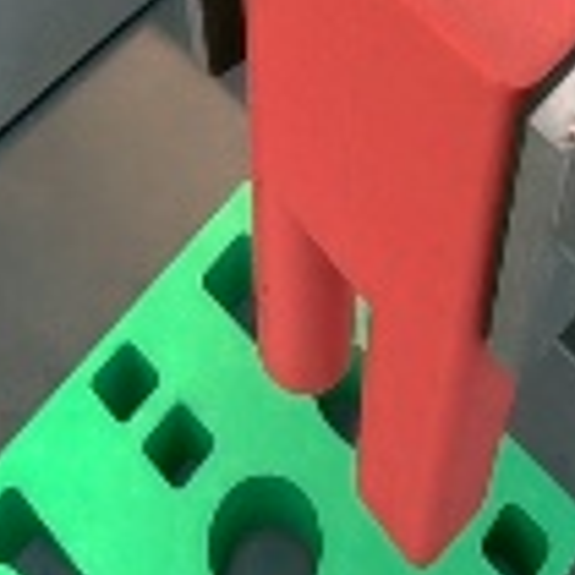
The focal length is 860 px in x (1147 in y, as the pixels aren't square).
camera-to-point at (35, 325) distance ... 503 mm.
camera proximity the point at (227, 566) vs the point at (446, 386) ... The point at (446, 386).
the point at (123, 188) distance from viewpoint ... 542 mm.
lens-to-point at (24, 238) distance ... 528 mm.
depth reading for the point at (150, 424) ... 421 mm.
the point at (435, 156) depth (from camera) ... 120 mm.
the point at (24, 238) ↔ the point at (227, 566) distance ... 204 mm.
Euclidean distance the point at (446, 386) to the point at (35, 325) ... 400 mm.
